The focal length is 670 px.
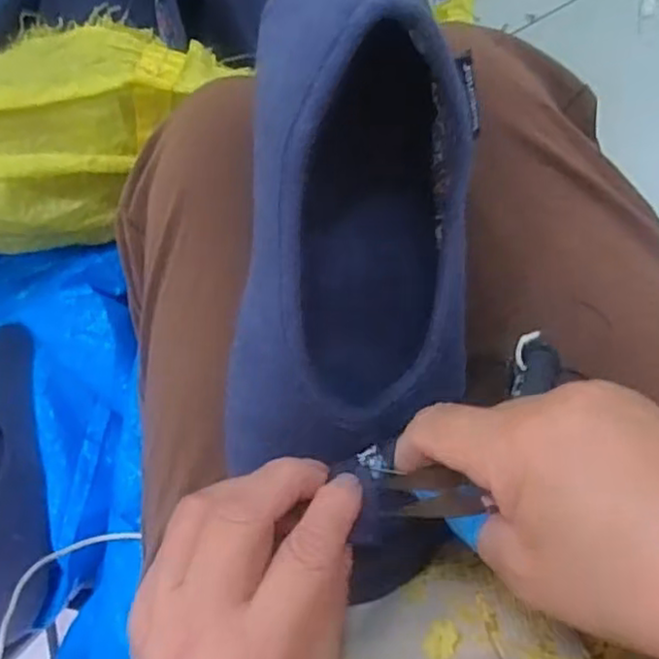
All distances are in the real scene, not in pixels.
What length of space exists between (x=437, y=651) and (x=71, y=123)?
417 mm

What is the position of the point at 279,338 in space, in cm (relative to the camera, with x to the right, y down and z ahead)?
(-1.9, 0.4, 25.7)

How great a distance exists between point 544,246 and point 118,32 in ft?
1.082

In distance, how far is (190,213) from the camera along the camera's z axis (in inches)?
12.04

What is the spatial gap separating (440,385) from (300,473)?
7.4cm

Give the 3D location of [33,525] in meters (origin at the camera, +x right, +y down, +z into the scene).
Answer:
(-0.232, 0.155, 0.531)

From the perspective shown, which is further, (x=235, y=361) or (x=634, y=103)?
(x=634, y=103)

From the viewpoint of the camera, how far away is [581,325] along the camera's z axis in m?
0.291

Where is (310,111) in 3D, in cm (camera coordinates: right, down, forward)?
(-0.6, -7.1, 22.3)

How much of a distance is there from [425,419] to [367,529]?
5.3 centimetres

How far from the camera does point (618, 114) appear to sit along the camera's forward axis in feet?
2.633

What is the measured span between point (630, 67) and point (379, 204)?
658mm

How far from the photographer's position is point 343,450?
0.875 feet

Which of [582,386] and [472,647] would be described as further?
[472,647]

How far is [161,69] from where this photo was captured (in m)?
0.451

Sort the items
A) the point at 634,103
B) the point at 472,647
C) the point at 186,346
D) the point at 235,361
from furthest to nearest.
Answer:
the point at 634,103 → the point at 186,346 → the point at 235,361 → the point at 472,647

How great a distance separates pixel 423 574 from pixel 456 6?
0.411m

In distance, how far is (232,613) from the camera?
0.693ft

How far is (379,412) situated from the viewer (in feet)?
0.910

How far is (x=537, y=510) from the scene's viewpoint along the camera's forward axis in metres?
0.198

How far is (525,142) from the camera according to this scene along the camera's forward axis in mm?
296

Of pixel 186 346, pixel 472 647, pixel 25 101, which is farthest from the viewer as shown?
pixel 25 101

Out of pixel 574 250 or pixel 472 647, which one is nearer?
pixel 472 647
